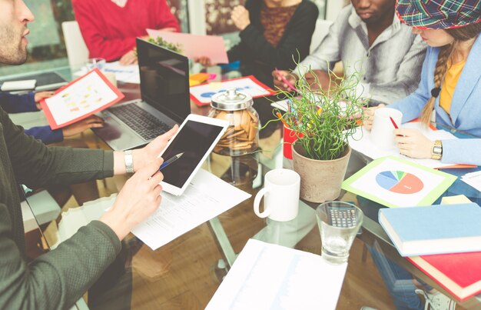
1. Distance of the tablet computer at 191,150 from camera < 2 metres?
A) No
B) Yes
B) Yes
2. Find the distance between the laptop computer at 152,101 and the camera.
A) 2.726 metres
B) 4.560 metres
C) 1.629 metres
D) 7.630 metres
C) 1.629 metres
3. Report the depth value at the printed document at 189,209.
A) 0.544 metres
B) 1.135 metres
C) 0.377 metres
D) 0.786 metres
B) 1.135 metres
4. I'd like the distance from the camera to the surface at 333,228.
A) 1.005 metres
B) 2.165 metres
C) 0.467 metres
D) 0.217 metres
A) 1.005 metres
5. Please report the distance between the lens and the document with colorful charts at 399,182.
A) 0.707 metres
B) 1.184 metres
B) 1.184 metres
